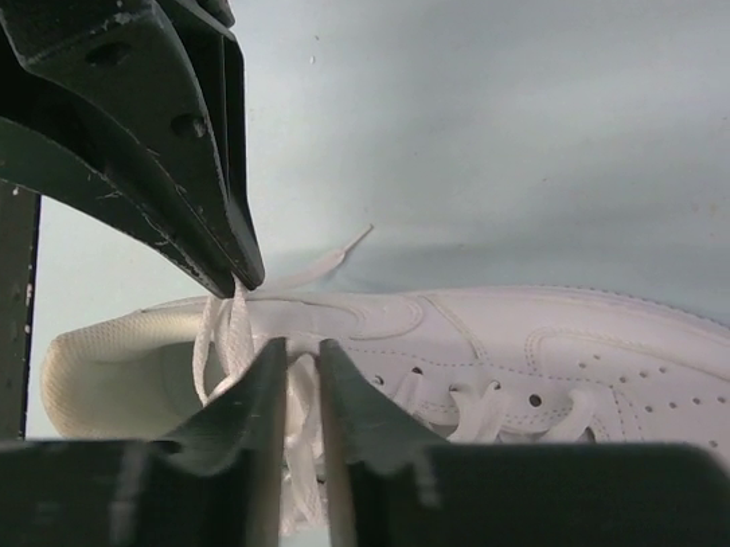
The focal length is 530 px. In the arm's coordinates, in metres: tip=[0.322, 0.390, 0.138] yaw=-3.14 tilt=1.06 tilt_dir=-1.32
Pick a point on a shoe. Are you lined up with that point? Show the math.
Shoe: pixel (492, 366)
Spot straight below the gripper: (401, 348)
Error right in the picture ≈ 0.048 m
Error up in the picture ≈ -0.006 m
Picture right, in the arm's axes = (cos(yaw), sin(yaw)) = (cos(-3.14), sin(-3.14)) = (-1.000, -0.002)
Picture up, in the arm's axes = (-sin(yaw), cos(yaw)) = (0.002, -1.000)
Move = error right × picture right + error up × picture up = 0.048 × (-1.000, -0.002) + (-0.006) × (0.002, -1.000) = (-0.048, 0.006) m
Target = tip + move = (0.322, 0.390) + (-0.048, 0.006) = (0.274, 0.396) m
Distance to move = √((-0.048)² + 0.006²) = 0.048 m
Lined up (within 0.02 m)? 0.048 ≥ 0.02, so no
